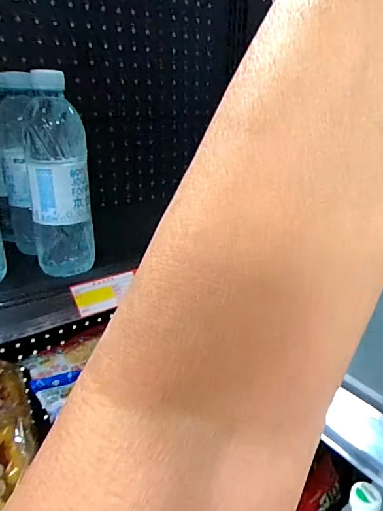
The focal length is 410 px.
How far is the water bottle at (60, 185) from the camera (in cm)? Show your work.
Edge pixels: (48, 69), (67, 277)
Actual size ~ 23.4 cm
Size in the image = sqrt((67 - 48)**2 + (277 - 69)**2) = 209 px
Depth = focal length * actual size / size in the image = 410 * 23.4 / 209 = 45.9 cm
